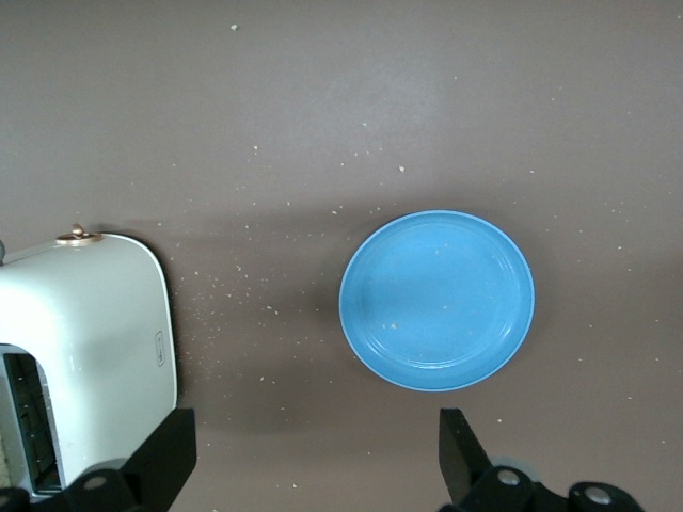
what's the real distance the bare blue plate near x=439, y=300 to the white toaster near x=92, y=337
32 centimetres
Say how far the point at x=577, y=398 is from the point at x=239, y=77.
51 centimetres
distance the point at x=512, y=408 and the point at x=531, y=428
4 centimetres
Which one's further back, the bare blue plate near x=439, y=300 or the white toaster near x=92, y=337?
The bare blue plate
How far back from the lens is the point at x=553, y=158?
41 centimetres
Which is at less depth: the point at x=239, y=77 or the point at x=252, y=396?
The point at x=239, y=77
